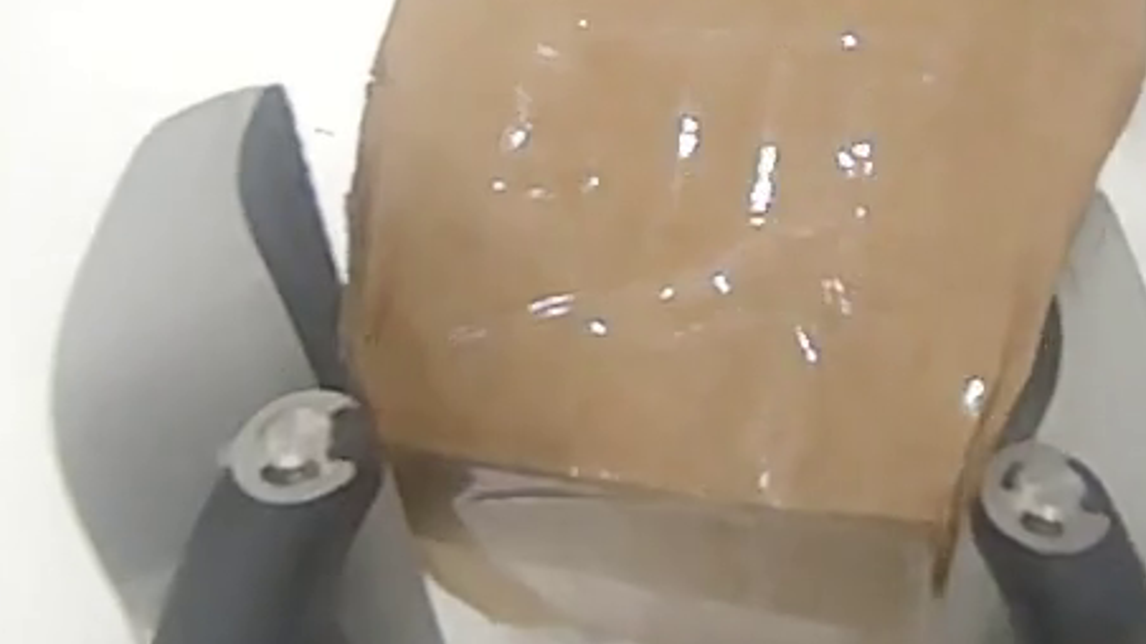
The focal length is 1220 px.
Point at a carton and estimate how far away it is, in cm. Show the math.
Location: (766, 95)
Endpoints: (358, 150), (1056, 277)
Size in the image = sqrt((1056 - 358)**2 + (277 - 150)**2) = 709 px
Physical size ~ 6.8 cm
Depth = focal length * physical size / size in the image = 1220 * 6.8 / 709 = 11.7 cm
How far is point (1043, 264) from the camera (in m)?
0.108
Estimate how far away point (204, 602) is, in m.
0.081
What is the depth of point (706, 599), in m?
0.121
